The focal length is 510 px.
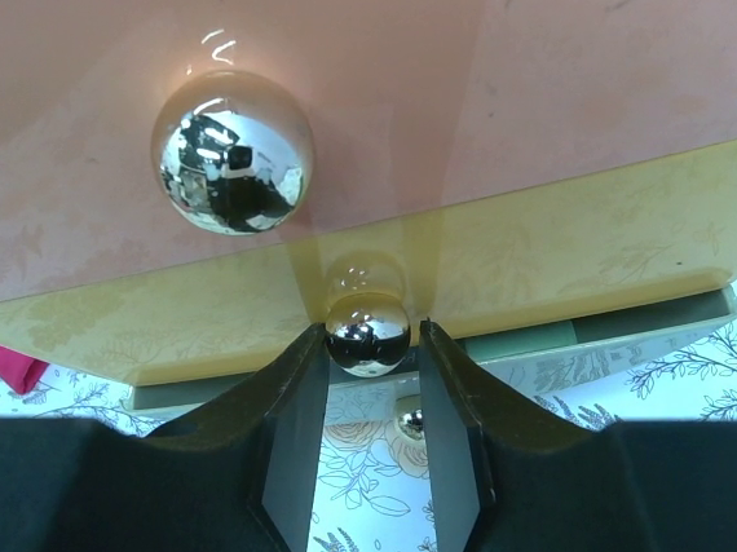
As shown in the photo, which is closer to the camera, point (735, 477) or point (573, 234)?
point (735, 477)

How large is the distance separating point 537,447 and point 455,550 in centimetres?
4.9

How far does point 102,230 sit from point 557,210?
101mm

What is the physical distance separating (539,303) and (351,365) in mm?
60

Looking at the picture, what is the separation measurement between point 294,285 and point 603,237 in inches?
3.09

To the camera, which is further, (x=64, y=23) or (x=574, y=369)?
(x=574, y=369)

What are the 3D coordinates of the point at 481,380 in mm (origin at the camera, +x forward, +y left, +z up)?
(98, -22, -20)

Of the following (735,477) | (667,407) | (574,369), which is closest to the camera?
(735,477)

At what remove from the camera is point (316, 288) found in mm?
136

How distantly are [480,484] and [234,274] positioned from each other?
0.283 ft

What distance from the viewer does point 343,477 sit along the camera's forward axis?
0.856 ft

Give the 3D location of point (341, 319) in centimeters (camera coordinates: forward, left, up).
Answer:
(13.4, 0.7, -1.1)

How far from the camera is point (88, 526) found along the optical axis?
0.034 metres

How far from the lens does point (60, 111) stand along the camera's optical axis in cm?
8.4

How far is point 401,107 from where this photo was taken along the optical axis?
0.086 m

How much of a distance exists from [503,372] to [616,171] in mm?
101

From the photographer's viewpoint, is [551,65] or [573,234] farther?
[573,234]

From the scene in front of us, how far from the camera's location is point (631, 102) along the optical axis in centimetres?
8.7

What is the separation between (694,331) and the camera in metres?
0.159

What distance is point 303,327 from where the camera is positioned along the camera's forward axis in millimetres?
156

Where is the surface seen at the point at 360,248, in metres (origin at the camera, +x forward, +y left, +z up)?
(0.121, 0.002, 0.006)

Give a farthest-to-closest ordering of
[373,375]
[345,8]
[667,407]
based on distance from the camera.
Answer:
[667,407] → [373,375] → [345,8]

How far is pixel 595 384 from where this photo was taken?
0.242 meters
